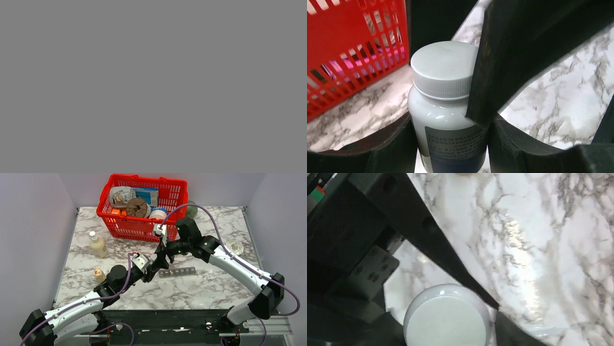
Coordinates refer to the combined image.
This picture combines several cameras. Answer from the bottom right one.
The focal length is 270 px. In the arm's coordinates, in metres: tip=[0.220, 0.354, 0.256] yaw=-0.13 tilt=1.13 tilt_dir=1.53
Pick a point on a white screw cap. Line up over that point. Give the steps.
White screw cap: at (446, 329)
Where the gripper would land: (443, 317)
Offset right in the picture ≈ 0.006 m
Offset up in the picture ≈ -0.008 m
Picture right, in the arm's axes = (cos(yaw), sin(yaw)) = (cos(-0.13), sin(-0.13)) = (0.992, -0.130)
Picture up, in the arm's axes = (-sin(yaw), cos(yaw)) = (0.130, 0.992)
Move = offset right × picture right + offset up × picture up = 0.006 × (0.992, -0.130) + (-0.008) × (0.130, 0.992) = (0.005, -0.009) m
New position = tip + move = (0.220, 0.354) + (0.005, -0.009) = (0.225, 0.345) m
Distance to move = √(0.005² + (-0.009)²) = 0.010 m
Lined up already (within 0.02 m)? 0.010 < 0.02, so yes
